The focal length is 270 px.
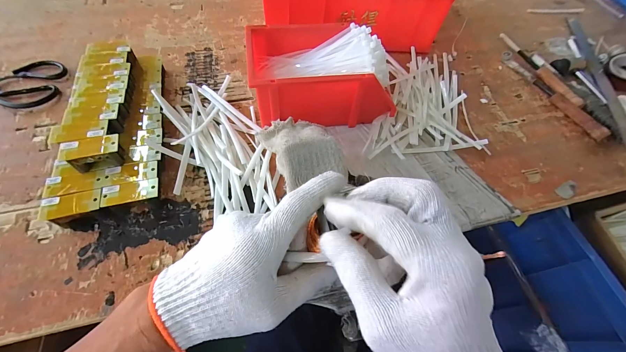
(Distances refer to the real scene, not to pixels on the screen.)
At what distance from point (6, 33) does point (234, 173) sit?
0.66 metres

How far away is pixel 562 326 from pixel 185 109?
0.90 m

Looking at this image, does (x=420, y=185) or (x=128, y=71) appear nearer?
(x=420, y=185)

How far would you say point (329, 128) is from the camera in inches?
19.70

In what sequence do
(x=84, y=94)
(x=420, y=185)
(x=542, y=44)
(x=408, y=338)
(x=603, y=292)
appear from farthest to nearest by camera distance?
(x=542, y=44) → (x=603, y=292) → (x=84, y=94) → (x=420, y=185) → (x=408, y=338)

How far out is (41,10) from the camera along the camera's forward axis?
25.45 inches

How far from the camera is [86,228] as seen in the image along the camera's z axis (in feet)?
1.24

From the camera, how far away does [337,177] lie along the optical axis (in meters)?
0.22

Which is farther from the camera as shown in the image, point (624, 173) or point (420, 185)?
point (624, 173)

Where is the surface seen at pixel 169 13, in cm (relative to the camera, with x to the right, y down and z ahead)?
(-36.0, -40.7, 67.3)

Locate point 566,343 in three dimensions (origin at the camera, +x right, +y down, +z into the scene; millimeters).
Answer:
(547, 362, 581)

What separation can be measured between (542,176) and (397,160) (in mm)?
267

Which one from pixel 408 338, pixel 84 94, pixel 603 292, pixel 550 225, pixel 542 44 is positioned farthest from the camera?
pixel 542 44

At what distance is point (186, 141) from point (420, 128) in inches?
15.60

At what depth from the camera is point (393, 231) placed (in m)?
0.16

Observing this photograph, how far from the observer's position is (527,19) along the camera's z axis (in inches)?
31.96

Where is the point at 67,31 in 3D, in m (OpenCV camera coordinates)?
(-0.561, -0.330, 0.615)

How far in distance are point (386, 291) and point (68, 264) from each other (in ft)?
1.34

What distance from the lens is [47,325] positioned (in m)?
0.32

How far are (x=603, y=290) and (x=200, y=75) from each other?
884 mm

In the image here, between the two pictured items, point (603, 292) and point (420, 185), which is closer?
point (420, 185)

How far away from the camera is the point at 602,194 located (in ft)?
1.59

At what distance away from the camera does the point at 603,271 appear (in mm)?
495
